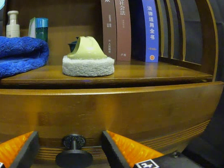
Question: What's the camera depth reading for the surface at (x=78, y=12) (inches)?
Answer: 16.5

Question: What's the camera depth reading for the surface at (x=177, y=72) (inches)?
Answer: 9.0

Question: What's the camera depth reading for the surface at (x=50, y=36) (inches)?
Answer: 16.5

Question: What's the camera depth reading for the surface at (x=31, y=69) (inches)?
Answer: 7.5

